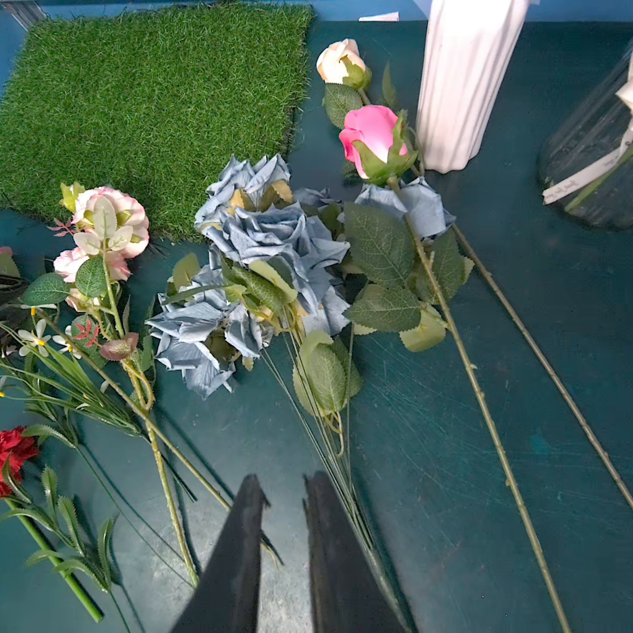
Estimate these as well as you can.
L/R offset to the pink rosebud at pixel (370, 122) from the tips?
7.0 centimetres to the right
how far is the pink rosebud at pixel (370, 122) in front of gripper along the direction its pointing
24.2 centimetres
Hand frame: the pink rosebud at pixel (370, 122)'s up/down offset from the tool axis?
8.2 centimetres up
